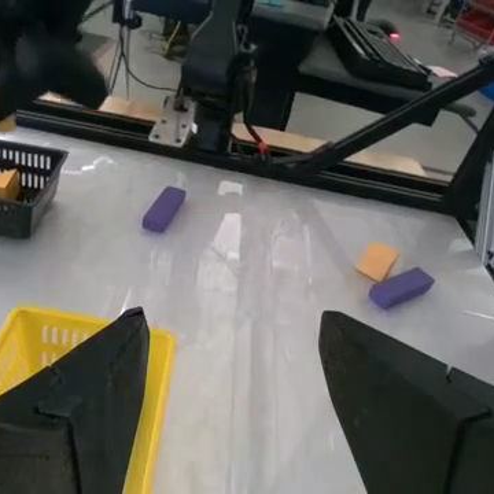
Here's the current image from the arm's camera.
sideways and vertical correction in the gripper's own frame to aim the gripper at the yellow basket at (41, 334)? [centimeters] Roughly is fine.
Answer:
It's 13cm left and 11cm down.
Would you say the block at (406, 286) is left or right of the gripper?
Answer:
For the block at (406, 286), it's right.
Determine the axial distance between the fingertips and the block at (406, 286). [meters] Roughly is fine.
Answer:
Around 0.36m forward.
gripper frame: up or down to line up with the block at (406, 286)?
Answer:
It's down in the gripper's frame.
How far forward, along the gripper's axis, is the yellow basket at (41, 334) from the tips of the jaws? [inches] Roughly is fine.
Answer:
8in.
